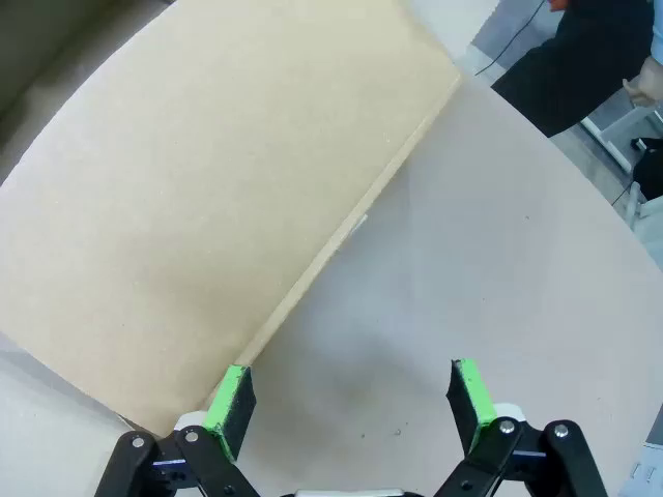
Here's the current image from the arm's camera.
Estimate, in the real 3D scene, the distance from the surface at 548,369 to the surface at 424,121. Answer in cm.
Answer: roughly 23.3cm
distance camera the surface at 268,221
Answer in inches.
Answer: roughly 5.8in
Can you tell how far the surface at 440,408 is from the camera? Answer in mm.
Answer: roughly 258mm
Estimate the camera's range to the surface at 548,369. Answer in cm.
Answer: roughly 27.4cm
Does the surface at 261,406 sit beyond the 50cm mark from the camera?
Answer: no
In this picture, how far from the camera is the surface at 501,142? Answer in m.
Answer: roughly 0.305m
